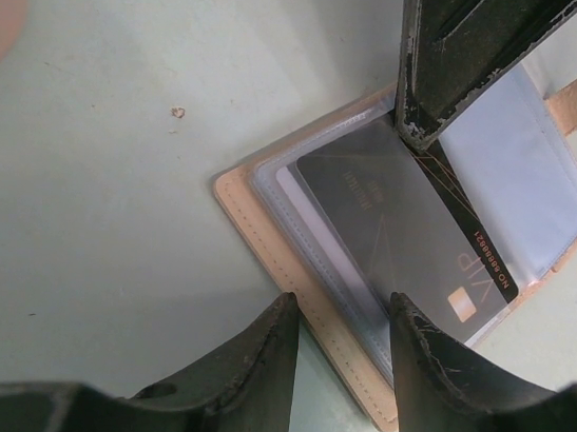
Question: Rotate the picture 90 degrees clockwise: which edge, top or bottom, is the black VIP card at (419,247) now closer to?
Answer: bottom

Question: With the gripper at the image centre, which of its sides is less likely to bump the black VIP card at (419,247), right or left?
Answer: left

